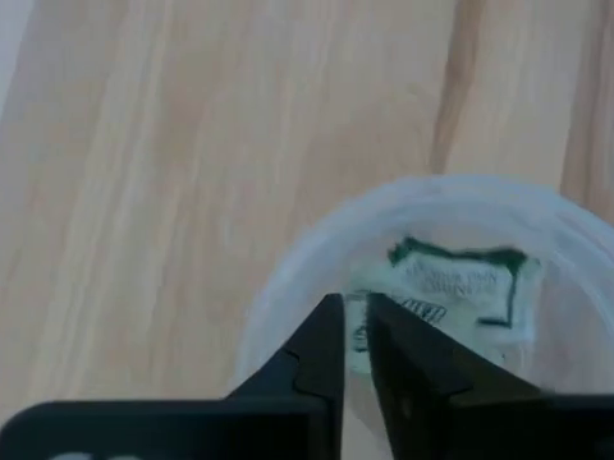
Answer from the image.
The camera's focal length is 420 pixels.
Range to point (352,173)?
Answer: 16.2 cm.
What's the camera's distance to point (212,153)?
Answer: 17.1 cm.
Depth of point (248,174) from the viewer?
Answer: 16.8 cm.
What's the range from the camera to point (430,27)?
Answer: 16.5 cm.
